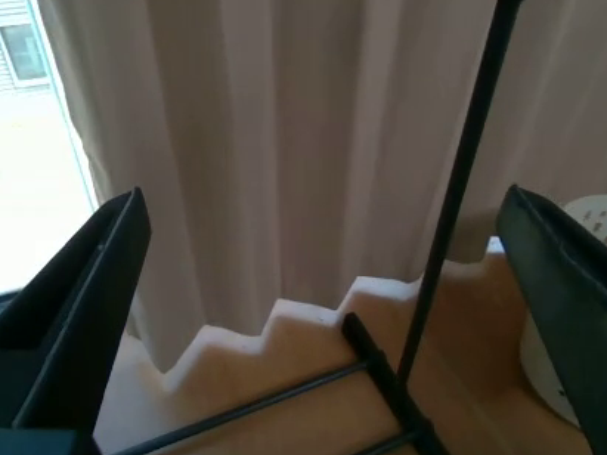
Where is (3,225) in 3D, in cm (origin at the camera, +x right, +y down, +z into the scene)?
(-60.1, -0.4, 93.9)

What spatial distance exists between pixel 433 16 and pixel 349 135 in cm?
23.4

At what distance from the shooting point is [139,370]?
3.259 ft

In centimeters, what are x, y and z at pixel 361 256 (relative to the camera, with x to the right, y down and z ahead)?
(13.4, 6.8, 112.8)

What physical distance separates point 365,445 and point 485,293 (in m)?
0.516

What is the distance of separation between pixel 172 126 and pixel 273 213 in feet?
0.900

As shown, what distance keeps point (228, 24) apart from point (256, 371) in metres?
0.687

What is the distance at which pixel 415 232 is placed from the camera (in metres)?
1.071

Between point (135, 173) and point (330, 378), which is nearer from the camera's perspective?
point (135, 173)

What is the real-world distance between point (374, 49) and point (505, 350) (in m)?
0.723

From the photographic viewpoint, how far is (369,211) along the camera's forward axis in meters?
1.051

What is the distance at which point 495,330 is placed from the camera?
1115 millimetres

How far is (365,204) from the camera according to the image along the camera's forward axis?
1014 mm

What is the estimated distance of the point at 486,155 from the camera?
1028mm

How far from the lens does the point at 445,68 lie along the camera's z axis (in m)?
0.836

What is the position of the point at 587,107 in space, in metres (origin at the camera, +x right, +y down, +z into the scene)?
(0.635, -0.270, 1.080)

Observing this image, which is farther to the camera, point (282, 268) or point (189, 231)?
point (282, 268)

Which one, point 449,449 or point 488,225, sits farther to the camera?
point 488,225

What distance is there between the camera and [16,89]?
81.3 centimetres

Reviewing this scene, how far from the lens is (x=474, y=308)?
1.164 metres

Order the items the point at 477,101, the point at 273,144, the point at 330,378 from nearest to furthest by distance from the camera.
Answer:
the point at 477,101
the point at 273,144
the point at 330,378

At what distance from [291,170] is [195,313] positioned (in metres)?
0.359

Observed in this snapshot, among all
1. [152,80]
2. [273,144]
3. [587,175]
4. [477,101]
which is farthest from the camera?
[587,175]
